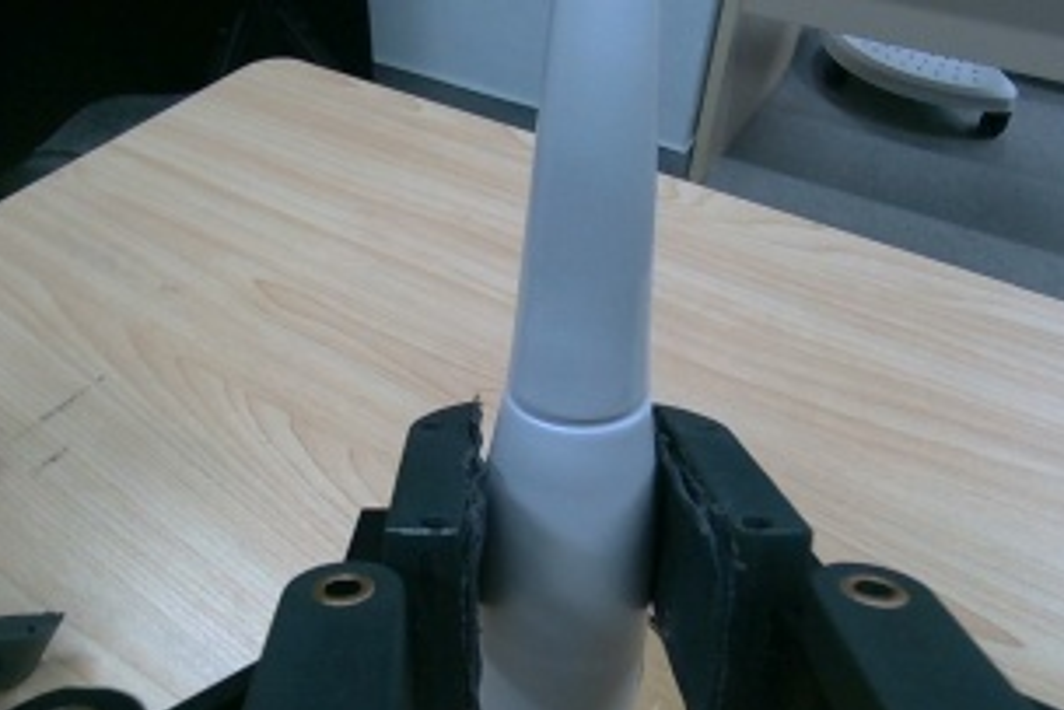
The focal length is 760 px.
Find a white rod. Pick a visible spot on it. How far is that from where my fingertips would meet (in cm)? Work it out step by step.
Where the fingertips would meet: pixel (555, 463), depth ≈ 11.2 cm
White rod: pixel (572, 442), depth ≈ 8.6 cm
Ahead = object depth - fingertip depth = 8.6 - 11.2 = -2.6 cm
Right of the fingertips ≈ 0.0 cm
Down from the fingertips ≈ -0.4 cm
Distance = √(ahead² + right² + down²) = √((-2.6)² + 0.0² + (-0.4)²) = 2.6 cm
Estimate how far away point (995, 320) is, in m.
0.33
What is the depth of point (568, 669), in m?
0.10
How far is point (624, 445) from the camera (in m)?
0.09
